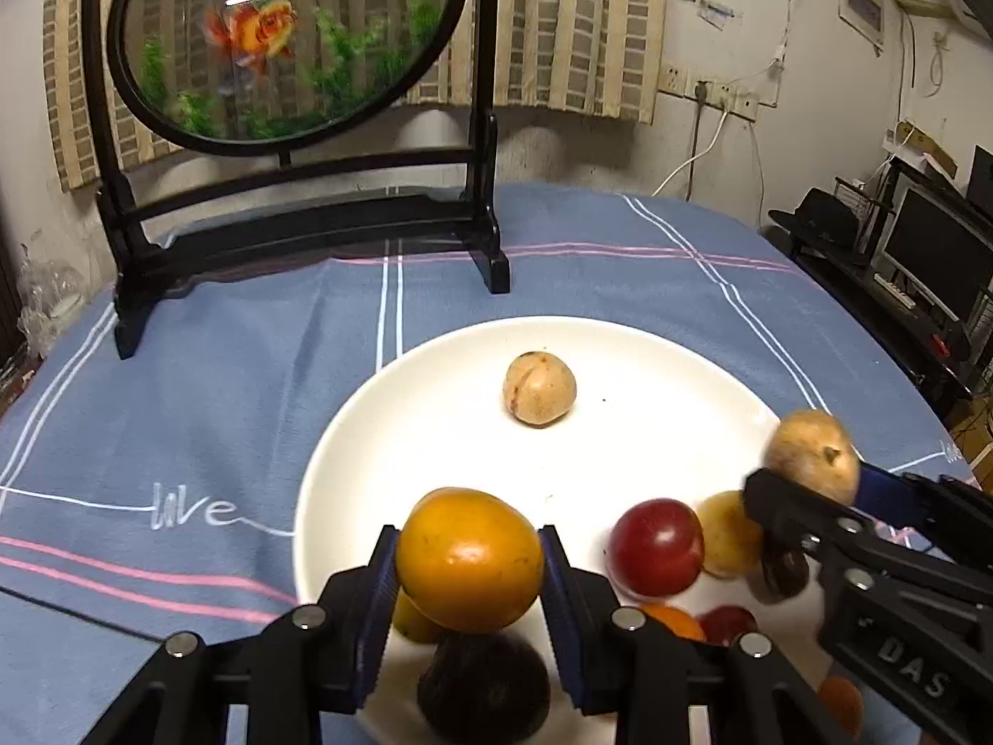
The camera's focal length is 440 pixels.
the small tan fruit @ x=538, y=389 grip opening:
4 centimeters
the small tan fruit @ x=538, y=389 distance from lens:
22 centimeters
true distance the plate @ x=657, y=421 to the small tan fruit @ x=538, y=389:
8 centimeters
